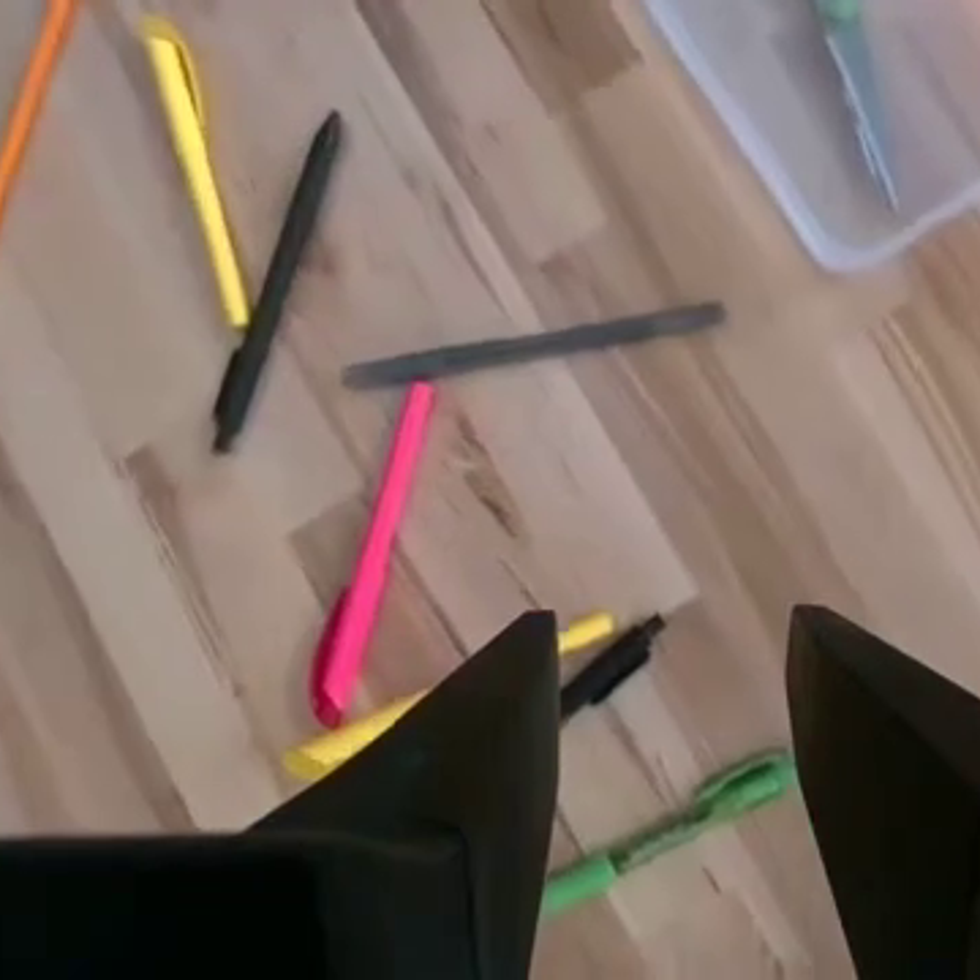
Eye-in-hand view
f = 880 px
After a quarter turn counterclockwise, is the pink pen near column 360, row 600 above or below the yellow pen near column 172, row 58?
(A) below
(B) above
=> B
Looking from the camera, on which side of the yellow pen near column 172, row 58 would you find the pink pen near column 360, row 600, right or left?
(A) left
(B) right
=> B
The black pen near column 246, row 368 gets reached by a sideways scan starting at the image centre if the scan goes which way, left or right?
(A) left
(B) right
=> A
Sweeping upward from the bottom border of the picture, would the pink pen near column 360, row 600 be reached before the green pen near column 760, row 779?
(A) yes
(B) no
=> B
If the two objects switched spots, which would shift right in the camera's view, the green pen near column 760, row 779 or the black pen near column 246, row 368?
(A) the black pen
(B) the green pen
=> A
